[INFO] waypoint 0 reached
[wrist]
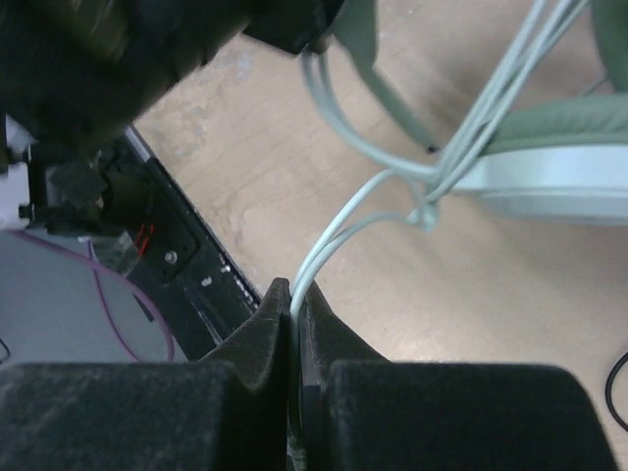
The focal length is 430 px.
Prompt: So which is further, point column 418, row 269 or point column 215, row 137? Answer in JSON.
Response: {"result": "point column 215, row 137"}

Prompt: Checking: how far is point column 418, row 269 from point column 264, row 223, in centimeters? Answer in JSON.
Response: {"result_cm": 16.0}

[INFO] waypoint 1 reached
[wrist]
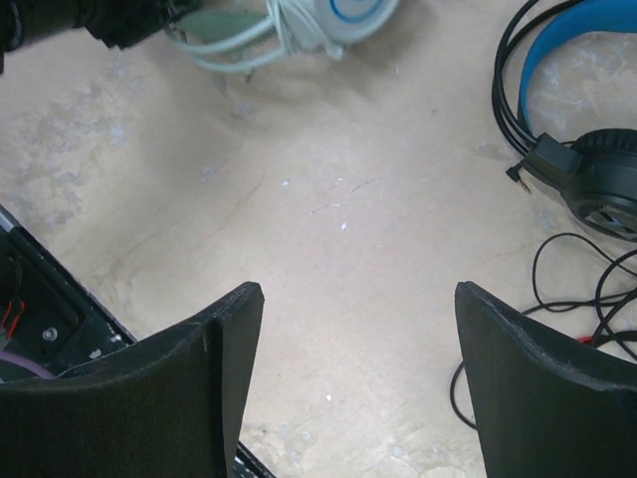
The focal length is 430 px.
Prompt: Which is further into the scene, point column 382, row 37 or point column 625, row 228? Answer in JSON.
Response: {"result": "point column 382, row 37"}

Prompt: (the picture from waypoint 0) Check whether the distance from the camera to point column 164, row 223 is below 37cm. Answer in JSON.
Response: {"result": false}

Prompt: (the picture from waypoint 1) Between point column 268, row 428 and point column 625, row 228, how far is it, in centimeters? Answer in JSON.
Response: {"result_cm": 36.6}

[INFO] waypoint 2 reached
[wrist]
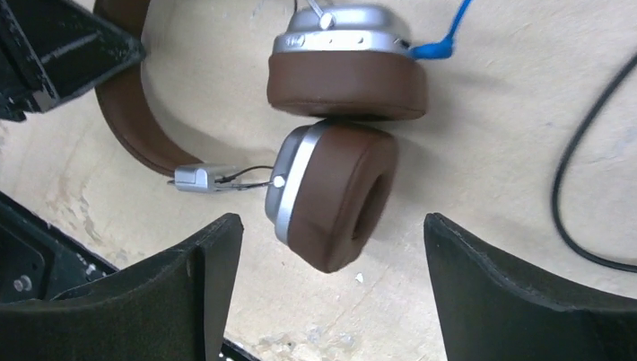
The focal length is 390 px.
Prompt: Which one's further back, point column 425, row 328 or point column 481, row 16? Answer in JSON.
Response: {"result": "point column 425, row 328"}

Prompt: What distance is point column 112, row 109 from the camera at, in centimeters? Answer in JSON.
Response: {"result_cm": 25.9}

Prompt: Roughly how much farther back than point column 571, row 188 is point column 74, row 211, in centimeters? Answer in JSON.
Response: {"result_cm": 13.5}

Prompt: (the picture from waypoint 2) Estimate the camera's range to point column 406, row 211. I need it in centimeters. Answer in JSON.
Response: {"result_cm": 22.8}

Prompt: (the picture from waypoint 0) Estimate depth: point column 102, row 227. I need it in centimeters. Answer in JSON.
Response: {"result_cm": 42.2}

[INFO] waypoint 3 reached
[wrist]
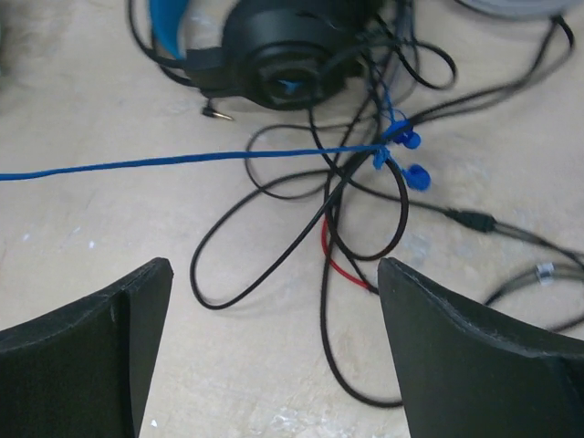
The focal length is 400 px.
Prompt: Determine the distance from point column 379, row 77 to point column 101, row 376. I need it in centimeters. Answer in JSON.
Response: {"result_cm": 31.1}

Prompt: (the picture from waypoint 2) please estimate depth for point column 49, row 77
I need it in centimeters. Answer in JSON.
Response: {"result_cm": 20.3}

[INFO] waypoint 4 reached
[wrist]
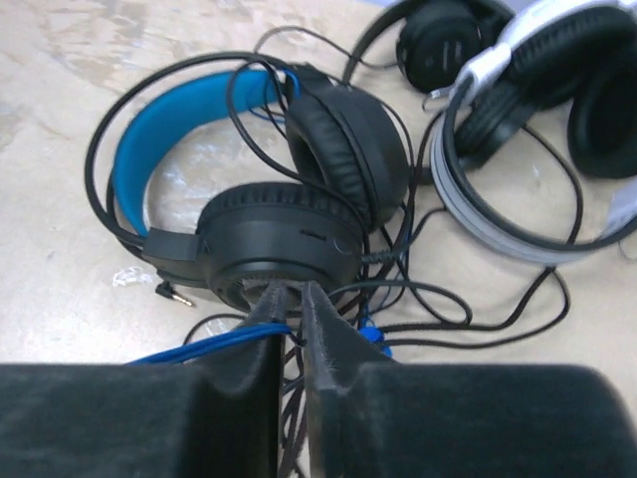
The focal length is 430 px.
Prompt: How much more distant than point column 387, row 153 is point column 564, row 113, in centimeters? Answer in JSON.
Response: {"result_cm": 13.6}

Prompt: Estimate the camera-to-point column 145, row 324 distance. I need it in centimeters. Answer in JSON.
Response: {"result_cm": 29.5}

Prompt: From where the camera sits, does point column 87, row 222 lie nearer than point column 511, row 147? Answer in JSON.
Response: {"result": true}

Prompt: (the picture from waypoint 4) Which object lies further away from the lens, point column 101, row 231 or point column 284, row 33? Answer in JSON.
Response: {"result": "point column 284, row 33"}

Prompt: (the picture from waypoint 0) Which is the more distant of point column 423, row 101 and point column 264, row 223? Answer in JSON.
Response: {"result": "point column 264, row 223"}

